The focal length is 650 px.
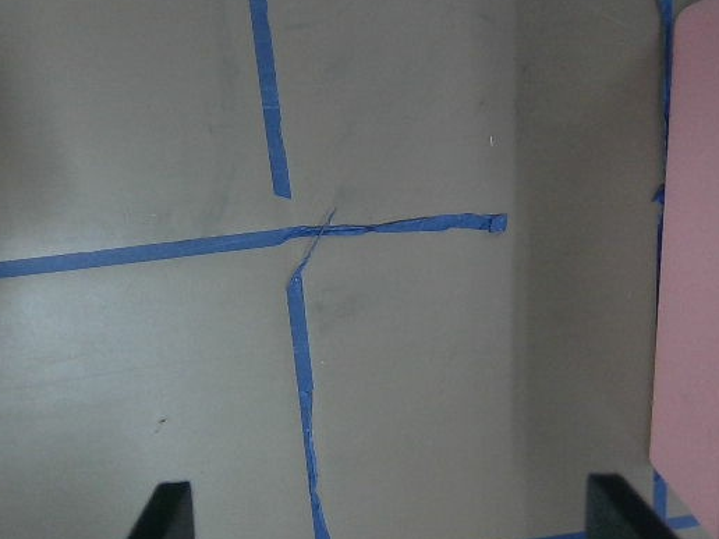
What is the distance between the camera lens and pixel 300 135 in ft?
1.233

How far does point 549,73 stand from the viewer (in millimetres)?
384

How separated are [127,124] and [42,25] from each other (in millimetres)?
68

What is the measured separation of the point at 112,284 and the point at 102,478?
129 mm

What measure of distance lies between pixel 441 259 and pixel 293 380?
12.0cm

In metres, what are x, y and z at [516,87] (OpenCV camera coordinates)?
(0.092, -0.108, 0.384)

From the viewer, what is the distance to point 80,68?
354 millimetres

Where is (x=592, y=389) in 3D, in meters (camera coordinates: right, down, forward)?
(0.154, 0.079, 0.435)

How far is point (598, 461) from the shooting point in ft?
1.468

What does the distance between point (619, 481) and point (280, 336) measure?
28.0 centimetres

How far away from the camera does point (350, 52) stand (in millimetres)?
368

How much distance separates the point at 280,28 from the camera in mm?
361

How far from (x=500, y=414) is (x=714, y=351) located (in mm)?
132

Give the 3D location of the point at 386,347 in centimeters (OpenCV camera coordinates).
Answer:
(1.7, 4.9, 41.1)

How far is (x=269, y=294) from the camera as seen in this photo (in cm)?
39.5

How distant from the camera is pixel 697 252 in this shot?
1.240ft

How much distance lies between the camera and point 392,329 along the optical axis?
1.342 ft

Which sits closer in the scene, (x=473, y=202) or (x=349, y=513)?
(x=473, y=202)

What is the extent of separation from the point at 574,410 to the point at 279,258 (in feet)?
0.724

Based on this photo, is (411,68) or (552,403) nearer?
(411,68)

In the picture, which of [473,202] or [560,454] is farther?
[560,454]
